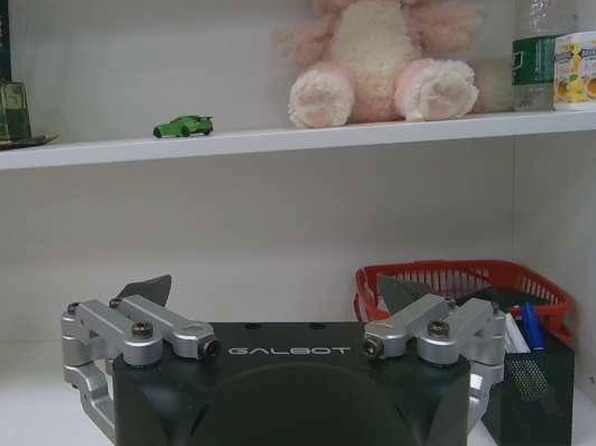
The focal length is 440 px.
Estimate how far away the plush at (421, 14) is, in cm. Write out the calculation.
True span ≈ 19.7 cm
Edge pixels: (314, 21), (481, 11)
Apparent span = √((481 − 314)² + (21 − 11)²) = 167 px
Distance from the camera = focal length × true span / apparent span = 440 × 19.7 / 167 = 51.9 cm
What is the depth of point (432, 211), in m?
0.69
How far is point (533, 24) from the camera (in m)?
0.51
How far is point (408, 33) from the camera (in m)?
0.54
